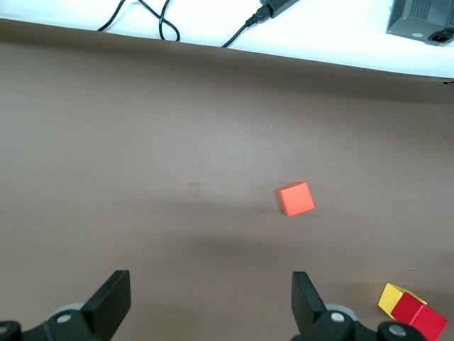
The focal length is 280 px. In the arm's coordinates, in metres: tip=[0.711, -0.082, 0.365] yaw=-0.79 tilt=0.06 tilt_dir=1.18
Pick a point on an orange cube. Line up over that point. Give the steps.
Orange cube: at (295, 197)
Going straight down, the gripper lands at: (229, 199)
Gap right in the picture ~ 0.119 m
Gap up in the picture ~ 0.008 m
Picture right, in the arm's axes = (cos(yaw), sin(yaw)) = (cos(-0.79), sin(-0.79)) = (0.704, -0.710)
Picture up, in the arm's axes = (-sin(yaw), cos(yaw)) = (0.710, 0.704)
Move = gap right * picture right + gap up * picture up = 0.119 * (0.704, -0.710) + 0.008 * (0.710, 0.704) = (0.089, -0.079) m
Target = tip + move = (0.711, -0.082) + (0.089, -0.079) = (0.800, -0.161) m
Distance to move = sqrt(0.089**2 + (-0.079)**2) = 0.119 m
Lined up already (within 0.02 m)? 0.119 >= 0.02, so no
